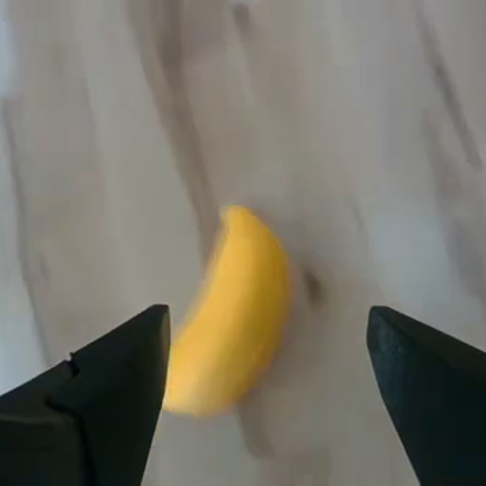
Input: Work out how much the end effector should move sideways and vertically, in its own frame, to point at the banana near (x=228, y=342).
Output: left 11 mm, down 40 mm
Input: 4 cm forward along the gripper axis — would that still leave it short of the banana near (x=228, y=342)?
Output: yep
